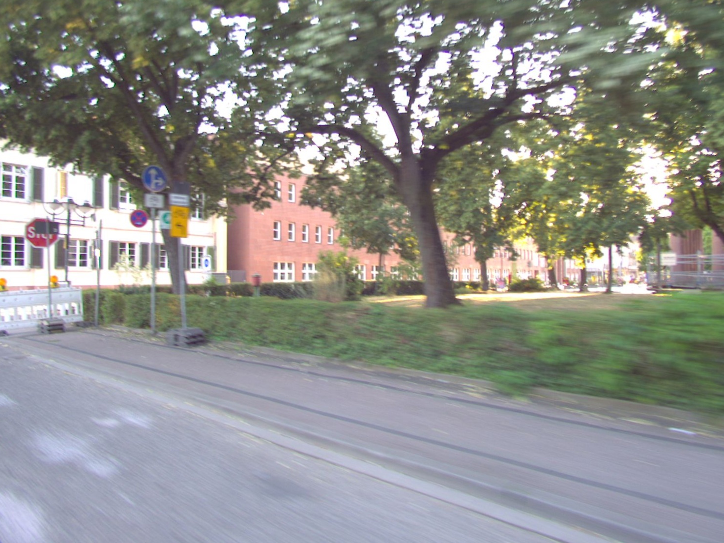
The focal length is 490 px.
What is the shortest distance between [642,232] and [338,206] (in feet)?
65.8

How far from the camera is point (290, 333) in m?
8.44

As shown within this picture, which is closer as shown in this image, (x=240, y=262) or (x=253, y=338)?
(x=253, y=338)

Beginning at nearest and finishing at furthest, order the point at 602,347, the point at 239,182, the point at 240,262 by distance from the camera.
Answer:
the point at 602,347 → the point at 239,182 → the point at 240,262

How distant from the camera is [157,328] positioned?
38.4 feet

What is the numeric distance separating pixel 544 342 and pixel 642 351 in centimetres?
94

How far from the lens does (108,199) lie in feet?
89.4

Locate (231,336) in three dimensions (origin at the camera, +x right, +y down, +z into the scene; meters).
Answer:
(-2.59, 1.25, 9.65)

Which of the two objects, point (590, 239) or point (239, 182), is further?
point (590, 239)

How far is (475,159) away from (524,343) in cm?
1042

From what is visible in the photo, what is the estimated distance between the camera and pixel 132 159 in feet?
39.3

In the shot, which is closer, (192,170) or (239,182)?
(192,170)

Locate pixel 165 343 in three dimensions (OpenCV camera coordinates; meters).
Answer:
(-4.01, 1.44, 9.91)

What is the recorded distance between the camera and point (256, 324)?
911 cm

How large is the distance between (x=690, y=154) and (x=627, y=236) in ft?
23.0

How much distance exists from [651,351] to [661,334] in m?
0.23

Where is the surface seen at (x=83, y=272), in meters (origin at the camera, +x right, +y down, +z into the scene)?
(-15.13, 0.06, 26.14)

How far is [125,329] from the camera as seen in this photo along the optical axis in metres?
12.3

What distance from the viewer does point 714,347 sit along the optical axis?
471 centimetres

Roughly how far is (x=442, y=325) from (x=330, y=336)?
2.37m

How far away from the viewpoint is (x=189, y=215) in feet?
32.7

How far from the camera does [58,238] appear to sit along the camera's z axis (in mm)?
14671

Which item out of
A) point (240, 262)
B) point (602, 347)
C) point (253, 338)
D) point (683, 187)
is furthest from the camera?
point (240, 262)
